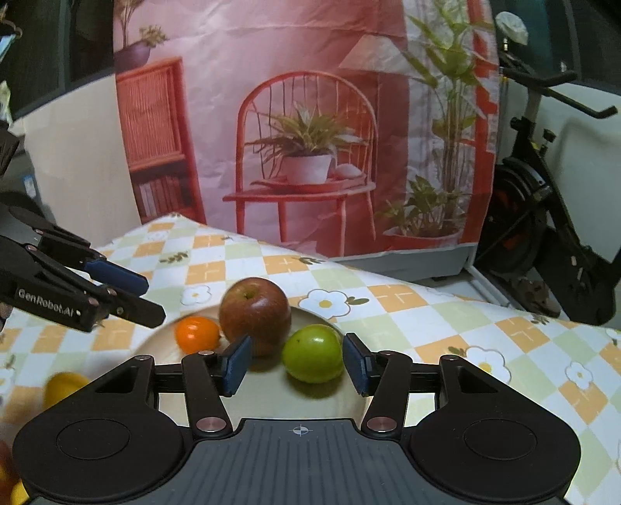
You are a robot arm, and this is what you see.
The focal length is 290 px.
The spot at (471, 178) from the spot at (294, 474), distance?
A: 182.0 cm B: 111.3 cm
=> B
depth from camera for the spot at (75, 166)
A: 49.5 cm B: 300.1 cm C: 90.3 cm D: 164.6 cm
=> C
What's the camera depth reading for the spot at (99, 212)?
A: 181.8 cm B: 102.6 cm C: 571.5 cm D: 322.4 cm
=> B
